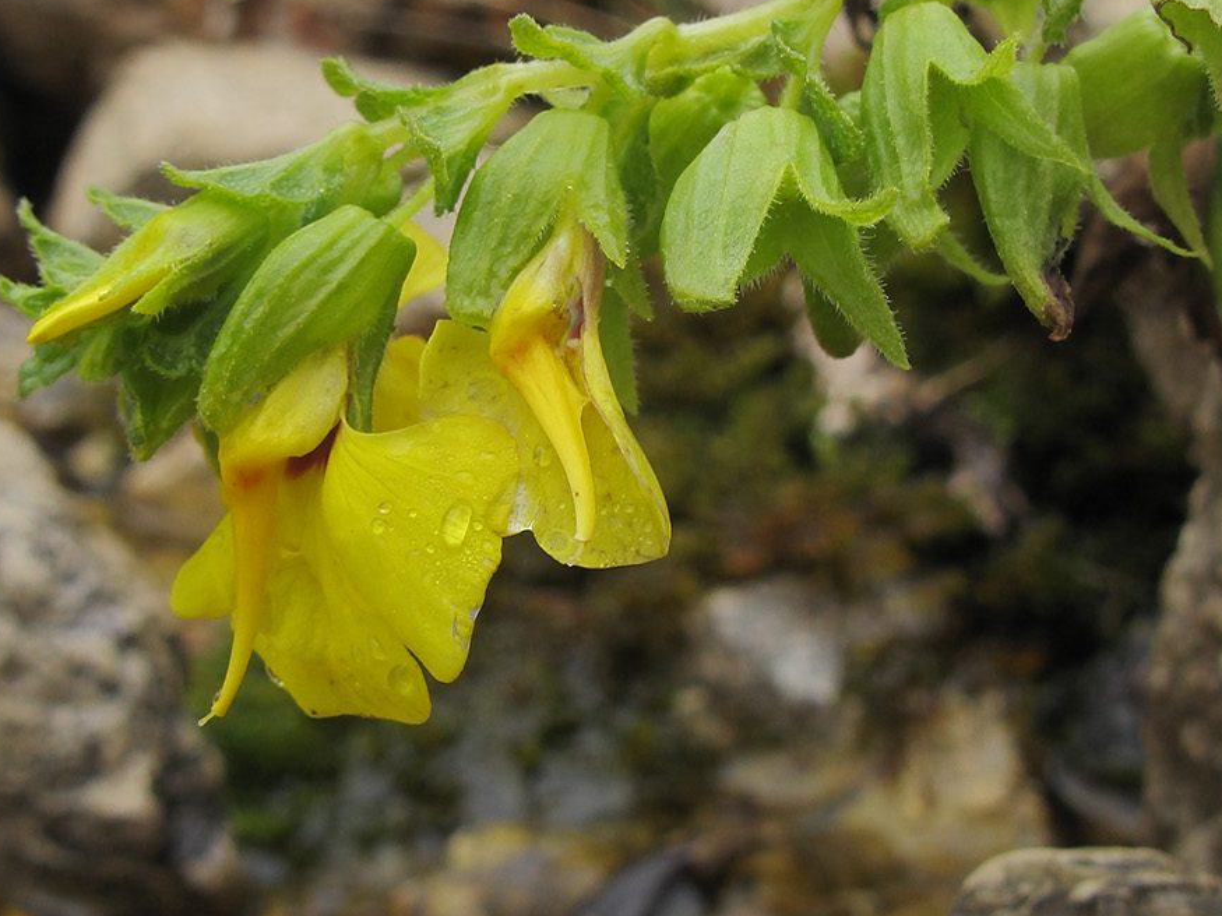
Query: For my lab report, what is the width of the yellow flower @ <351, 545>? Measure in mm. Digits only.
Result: 25
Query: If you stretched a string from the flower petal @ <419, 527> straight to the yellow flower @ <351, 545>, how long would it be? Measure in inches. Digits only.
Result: 0.2
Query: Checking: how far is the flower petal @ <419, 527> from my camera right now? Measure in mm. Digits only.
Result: 117
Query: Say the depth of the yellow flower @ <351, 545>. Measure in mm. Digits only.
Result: 118
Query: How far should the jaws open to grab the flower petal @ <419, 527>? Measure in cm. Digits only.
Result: 1.5
